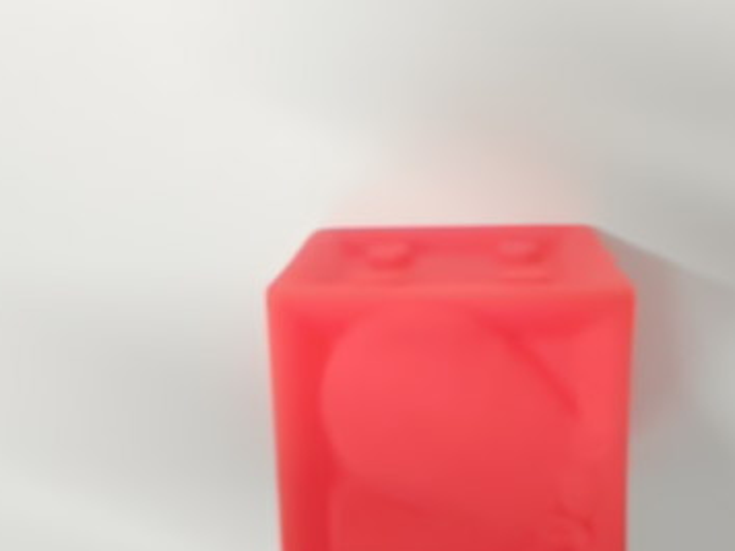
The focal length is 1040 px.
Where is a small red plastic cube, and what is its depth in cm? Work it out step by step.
Pixel: (455, 360)
Opposite edges: (275, 417), (626, 417)
Span in pixels = 626 - 275 = 351 px
Real span ~ 5.3 cm
Depth = focal length * real span / span in pixels = 1040 * 5.3 / 351 = 15.7 cm
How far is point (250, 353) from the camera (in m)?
0.21
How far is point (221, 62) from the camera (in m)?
0.19
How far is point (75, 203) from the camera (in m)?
0.20
